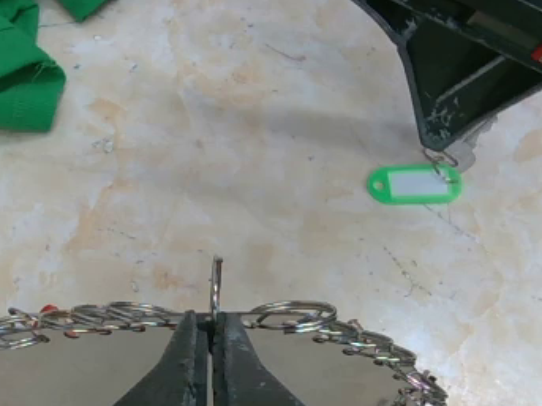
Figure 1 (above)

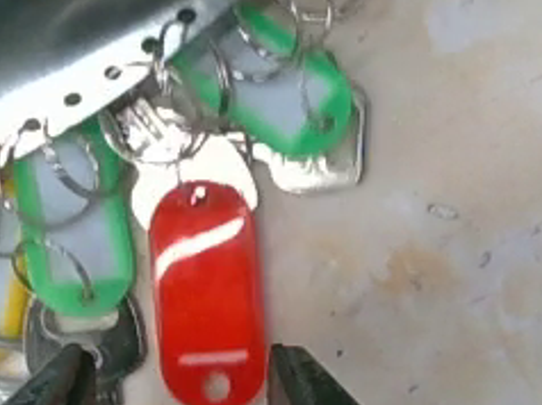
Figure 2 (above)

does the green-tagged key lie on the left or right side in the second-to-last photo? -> Right
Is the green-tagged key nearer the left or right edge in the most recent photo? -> Left
